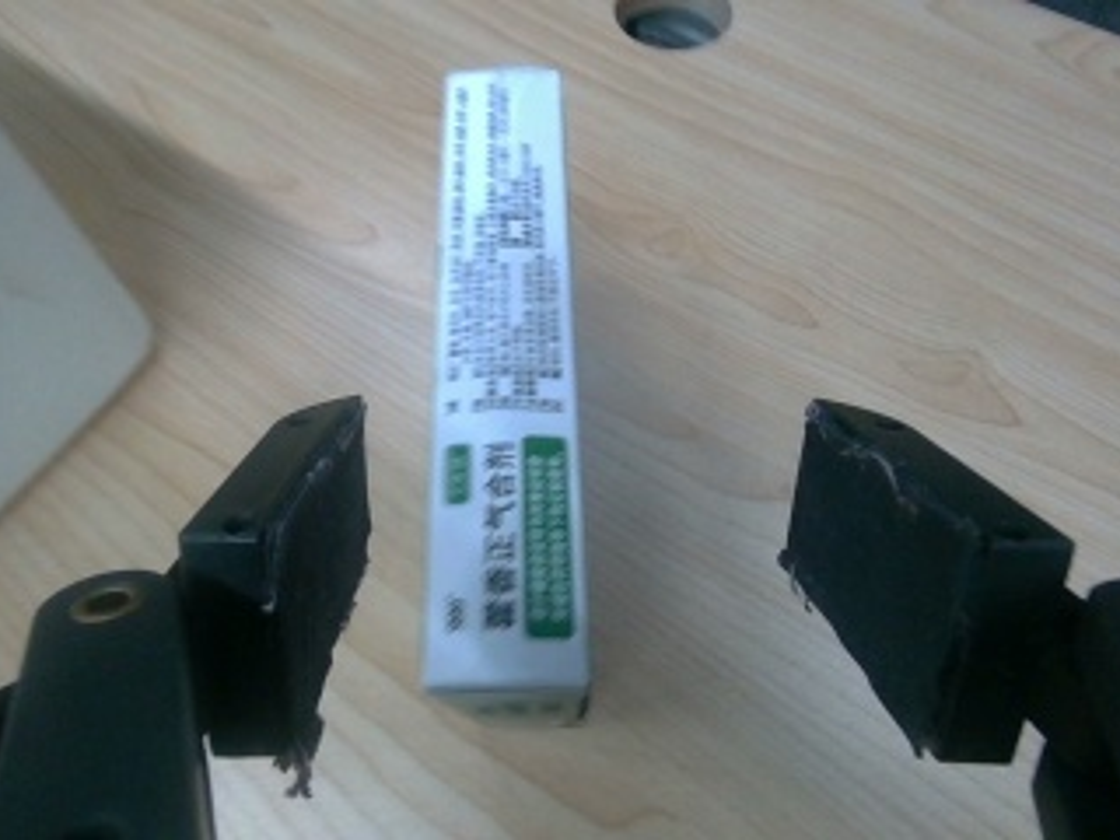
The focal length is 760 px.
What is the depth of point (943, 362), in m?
0.25
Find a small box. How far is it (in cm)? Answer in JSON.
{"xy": [505, 369], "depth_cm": 14.6}
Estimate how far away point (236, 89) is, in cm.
31.6
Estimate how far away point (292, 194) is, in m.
0.29
